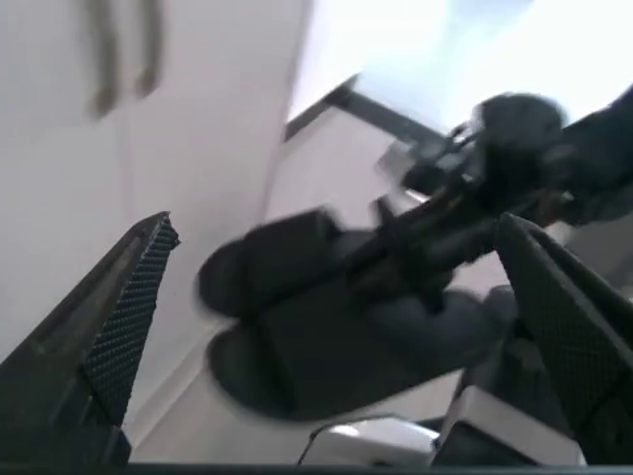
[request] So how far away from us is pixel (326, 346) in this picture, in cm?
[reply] 35.0 centimetres.
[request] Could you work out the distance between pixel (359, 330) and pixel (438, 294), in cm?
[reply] 7.2 centimetres.
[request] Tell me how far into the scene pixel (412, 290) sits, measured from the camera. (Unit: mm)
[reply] 362 millimetres.
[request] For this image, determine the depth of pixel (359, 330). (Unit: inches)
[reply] 13.9 inches.
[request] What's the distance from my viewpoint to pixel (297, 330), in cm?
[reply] 35.6 centimetres.
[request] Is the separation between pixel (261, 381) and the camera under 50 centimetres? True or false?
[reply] True.
